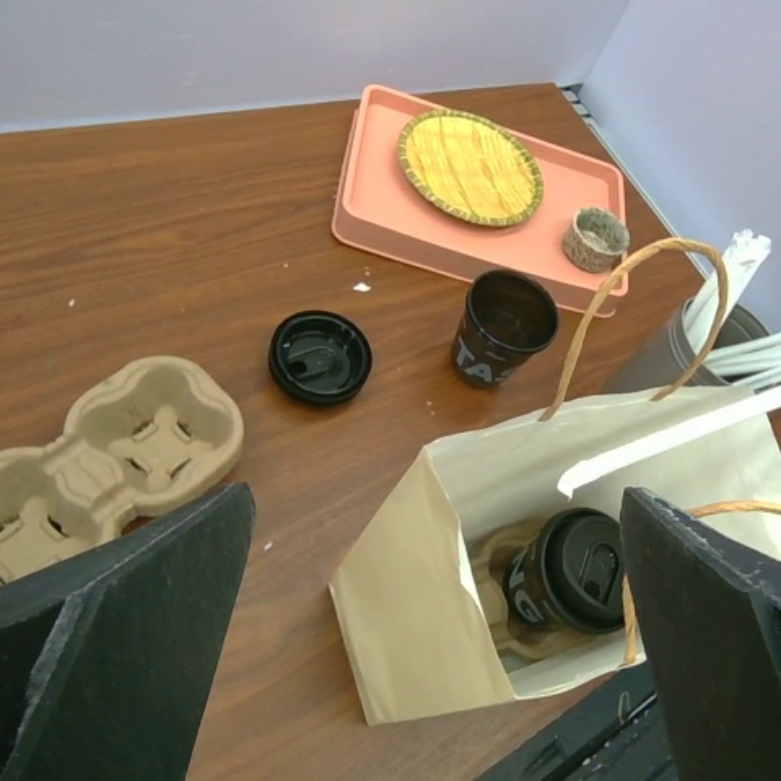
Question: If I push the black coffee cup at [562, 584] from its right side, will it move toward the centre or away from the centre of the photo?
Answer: Toward the centre.

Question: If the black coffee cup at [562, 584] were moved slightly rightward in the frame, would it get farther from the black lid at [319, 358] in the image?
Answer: Yes.

